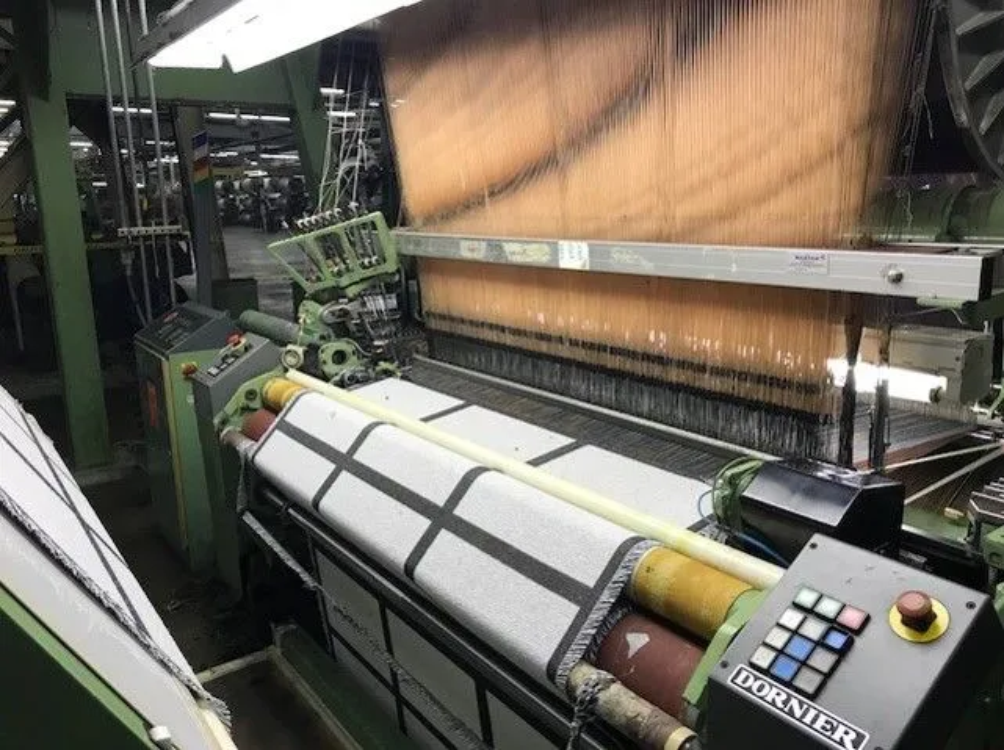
How far are the woven fabric roll located at x=458, y=528 and the metal pipe located at x=564, y=487 from each other in feet? Answer: roughly 1.0 ft
Camera-to-metal pipe located at x=564, y=487 range in feet? Answer: roughly 10.3 ft
how about the woven fabric roll located at x=458, y=528, is it farther than 16 ft from the camera Answer: no
